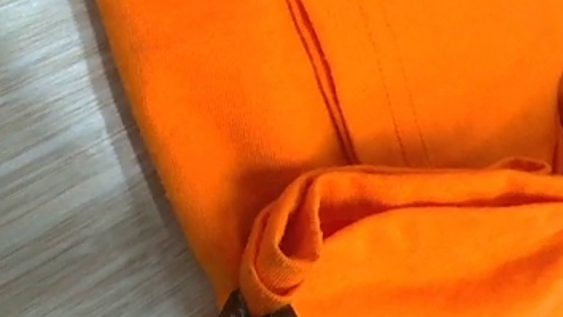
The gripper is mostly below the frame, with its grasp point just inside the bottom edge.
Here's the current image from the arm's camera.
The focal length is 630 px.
- left or right to line up w/ the orange cloth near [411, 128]?
- right
- How far forward along the gripper's axis does the orange cloth sit relative to the gripper's fingertips?
- 6 cm
